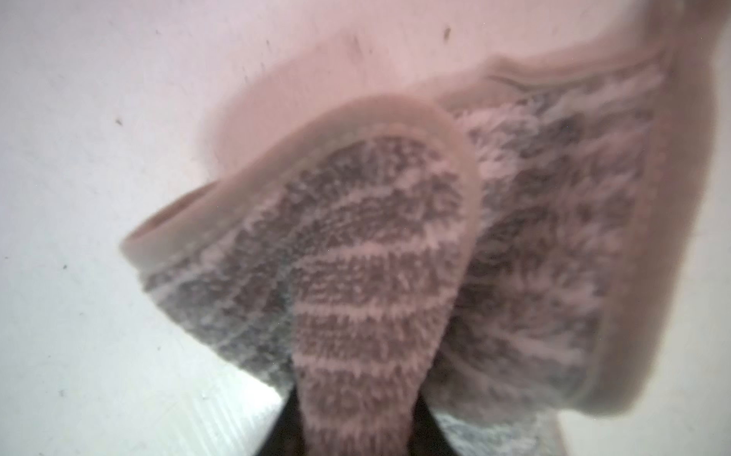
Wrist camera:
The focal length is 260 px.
Q1. the depth at the spot at pixel x=413, y=51? Use cm. Return JSON.
A1. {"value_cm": 7.4}

Q2. Please tell me the depth of the spot at pixel x=79, y=348 as seen from the camera. Use cm. Return JSON.
A2. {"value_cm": 10.3}

Q3. What's the depth of the spot at pixel x=322, y=48 in this frame? Use cm. Return JSON.
A3. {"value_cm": 7.5}

Q4. I want to know how far the spot at pixel x=47, y=224 is from the camera. Use cm. Return JSON.
A4. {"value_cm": 9.1}

